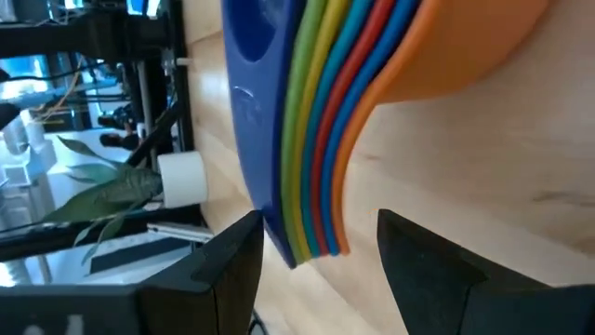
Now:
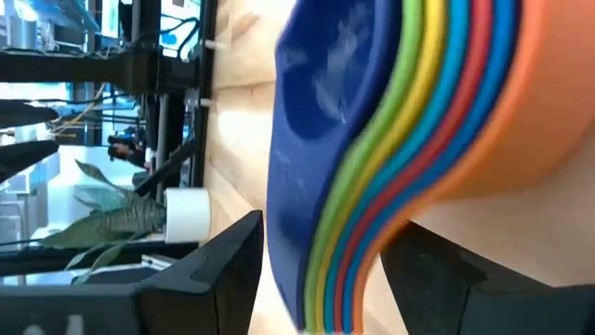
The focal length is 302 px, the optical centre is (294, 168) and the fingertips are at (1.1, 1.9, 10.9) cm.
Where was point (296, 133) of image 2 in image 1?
[246, 56]
